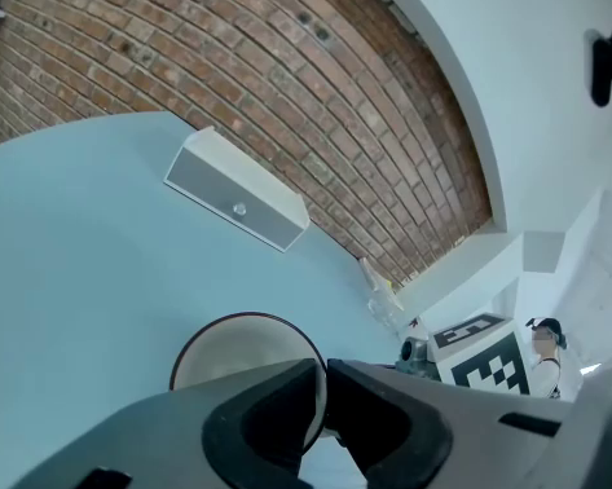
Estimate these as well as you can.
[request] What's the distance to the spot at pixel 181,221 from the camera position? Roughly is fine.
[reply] That's 24 centimetres.
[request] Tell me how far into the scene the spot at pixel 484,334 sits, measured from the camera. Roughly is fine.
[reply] The spot at pixel 484,334 sits about 9 centimetres away.
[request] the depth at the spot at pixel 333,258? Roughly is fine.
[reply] 60 centimetres or so.
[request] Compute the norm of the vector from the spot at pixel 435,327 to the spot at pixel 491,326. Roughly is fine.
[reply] Looks like 108 centimetres.
